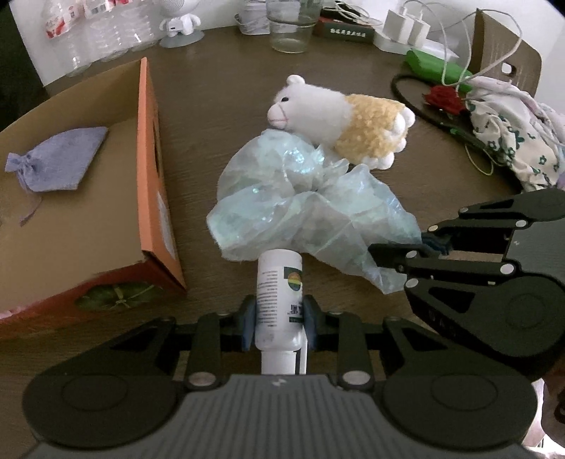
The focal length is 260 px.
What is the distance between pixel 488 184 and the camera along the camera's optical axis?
24.9cm

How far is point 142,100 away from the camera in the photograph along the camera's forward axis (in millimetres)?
159

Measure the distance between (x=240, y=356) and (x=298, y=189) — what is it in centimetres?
11.5

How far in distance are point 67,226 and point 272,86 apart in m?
0.274

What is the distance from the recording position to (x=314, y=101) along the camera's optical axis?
0.190 meters

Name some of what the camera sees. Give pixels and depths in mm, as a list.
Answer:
- desk [212,71]: 300 mm

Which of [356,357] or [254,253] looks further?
[254,253]

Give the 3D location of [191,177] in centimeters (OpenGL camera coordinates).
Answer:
(-7.8, 5.2, -21.8)

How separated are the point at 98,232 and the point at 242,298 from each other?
0.449 feet

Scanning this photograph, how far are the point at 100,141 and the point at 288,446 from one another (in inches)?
11.87

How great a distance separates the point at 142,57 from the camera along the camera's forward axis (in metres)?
0.328

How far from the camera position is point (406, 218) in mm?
160

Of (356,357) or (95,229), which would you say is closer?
(356,357)

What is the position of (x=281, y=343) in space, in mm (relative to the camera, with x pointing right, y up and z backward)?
(1, -56, -132)

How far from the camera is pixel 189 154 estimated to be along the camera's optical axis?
23.0cm

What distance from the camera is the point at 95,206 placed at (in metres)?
0.197

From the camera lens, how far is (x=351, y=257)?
0.165 m

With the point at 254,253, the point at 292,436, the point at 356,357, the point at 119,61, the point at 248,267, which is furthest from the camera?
the point at 119,61
